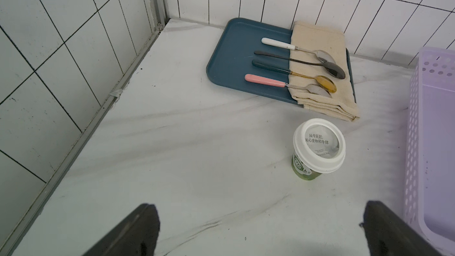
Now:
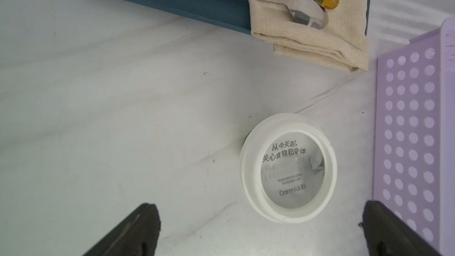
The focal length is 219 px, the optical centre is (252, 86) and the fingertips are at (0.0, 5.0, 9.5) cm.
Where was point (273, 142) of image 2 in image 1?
[309, 130]
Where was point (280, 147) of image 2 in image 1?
[313, 136]
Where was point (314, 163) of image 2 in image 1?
[333, 146]
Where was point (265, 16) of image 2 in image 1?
[297, 92]
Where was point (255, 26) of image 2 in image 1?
[293, 94]
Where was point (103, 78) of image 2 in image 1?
[218, 120]
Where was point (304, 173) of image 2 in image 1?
[328, 149]
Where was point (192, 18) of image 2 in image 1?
[262, 95]
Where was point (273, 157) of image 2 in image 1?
[311, 141]
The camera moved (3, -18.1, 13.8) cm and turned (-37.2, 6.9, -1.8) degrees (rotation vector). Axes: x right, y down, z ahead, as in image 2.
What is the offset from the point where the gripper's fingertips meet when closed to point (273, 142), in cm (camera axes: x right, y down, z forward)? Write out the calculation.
In image 1: (309, 130)
Lens distortion: small
Without the rotation = (309, 130) rotated by (37.2, -6.9, 1.8) degrees = (285, -18)
Disparity in y = -18 - 142 = -160 px
Pixels from centre = -18 - 86 = -104 px
Depth = (focal length * move down - pixels from centre * move ahead) / disparity = (219 * (-18.1) - (-104) * 13.8) / (-160) = (-3963.9 - (-1435.2)) / (-160) = -2528.7 / (-160) = 15.8 cm
Right of the camera: about 1.5 cm
Down from the camera: about 3.8 cm
From the fingertips = (right, down, depth) - fingertips = (1.5, 3.8, 15.8) - (0.0, 5.0, 9.5) = (1.5, -1.2, 6.3) cm
Between the fingers? no
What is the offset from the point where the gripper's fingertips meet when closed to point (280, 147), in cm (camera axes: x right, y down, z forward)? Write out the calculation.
In image 1: (313, 136)
Lens distortion: small
Without the rotation = (313, 136) rotated by (37.2, -6.9, 1.8) degrees = (288, -11)
Disparity in y = -11 - 147 = -158 px
Pixels from centre = -11 - 86 = -97 px
Depth = (focal length * move down - pixels from centre * move ahead) / disparity = (219 * (-18.1) - (-97) * 13.8) / (-158) = (-3963.9 - (-1338.6)) / (-158) = -2625.3 / (-158) = 16.6 cm
Right of the camera: about 2.1 cm
Down from the camera: about 4.3 cm
From the fingertips = (right, down, depth) - fingertips = (2.1, 4.3, 16.6) - (0.0, 5.0, 9.5) = (2.1, -0.7, 7.1) cm
Between the fingers? no
